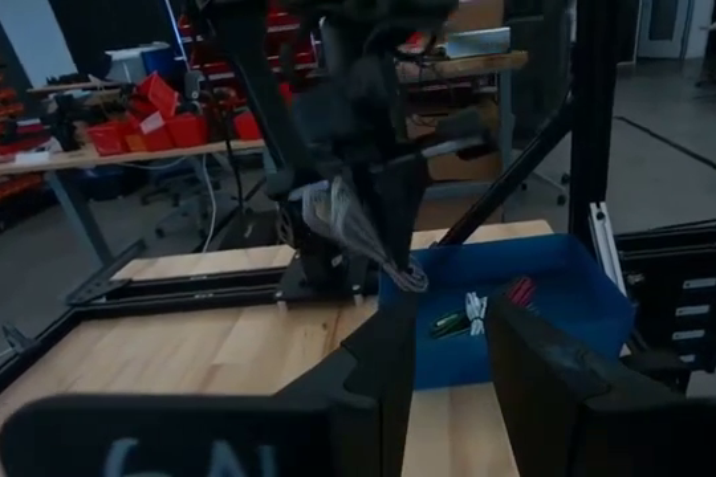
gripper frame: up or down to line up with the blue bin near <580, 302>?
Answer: Move down.
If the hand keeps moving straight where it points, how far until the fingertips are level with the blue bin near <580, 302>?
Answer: The blue bin near <580, 302>: 36.2 cm.
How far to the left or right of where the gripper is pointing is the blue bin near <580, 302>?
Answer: Close to 18.1 cm to the right.
